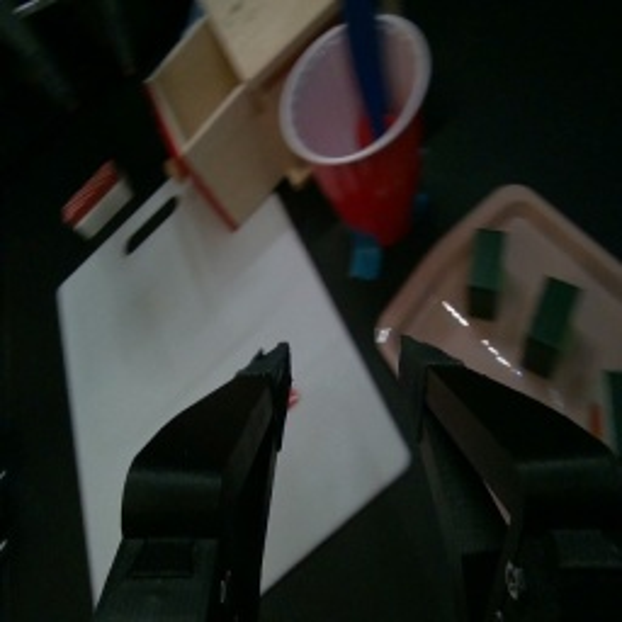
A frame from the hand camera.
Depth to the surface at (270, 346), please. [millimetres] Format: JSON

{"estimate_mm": 344}

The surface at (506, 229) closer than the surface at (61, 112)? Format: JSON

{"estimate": true}

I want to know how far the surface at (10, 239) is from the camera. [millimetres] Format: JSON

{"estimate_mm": 587}

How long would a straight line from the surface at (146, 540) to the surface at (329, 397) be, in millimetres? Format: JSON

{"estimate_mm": 241}

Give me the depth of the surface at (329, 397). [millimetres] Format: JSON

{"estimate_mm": 307}

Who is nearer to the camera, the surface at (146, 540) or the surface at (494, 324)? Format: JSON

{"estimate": "surface at (146, 540)"}

